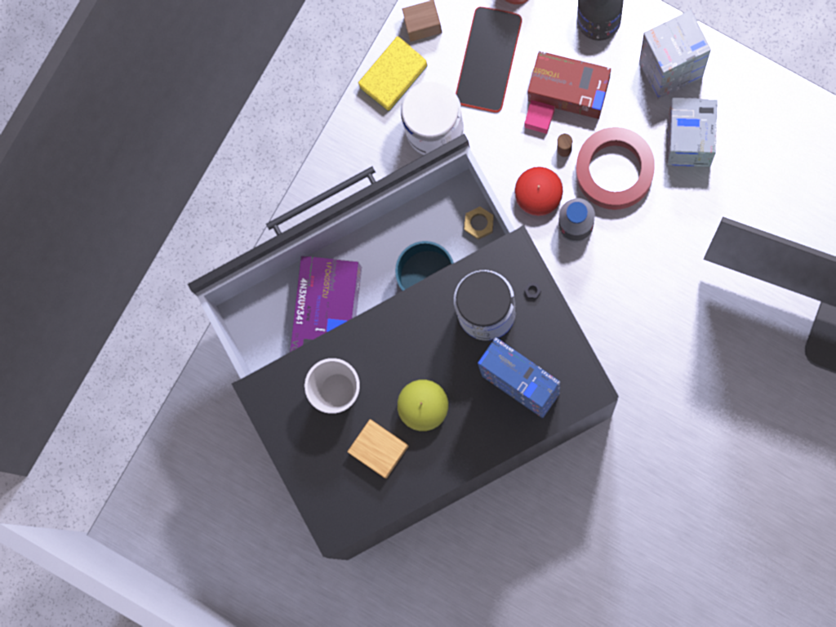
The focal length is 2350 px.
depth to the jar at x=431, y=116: 11 feet
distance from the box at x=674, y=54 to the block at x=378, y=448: 2 feet
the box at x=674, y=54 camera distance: 11 feet
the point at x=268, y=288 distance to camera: 11 feet
